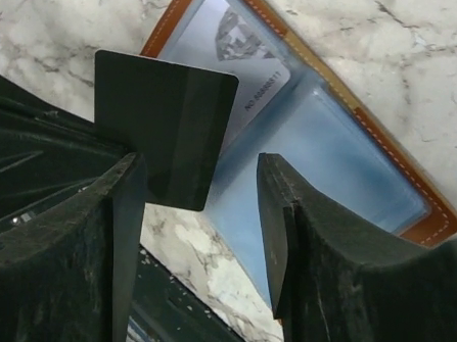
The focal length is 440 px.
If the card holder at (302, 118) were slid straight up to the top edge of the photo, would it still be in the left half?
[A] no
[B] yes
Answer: A
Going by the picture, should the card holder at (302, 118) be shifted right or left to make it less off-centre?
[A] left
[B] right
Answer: A
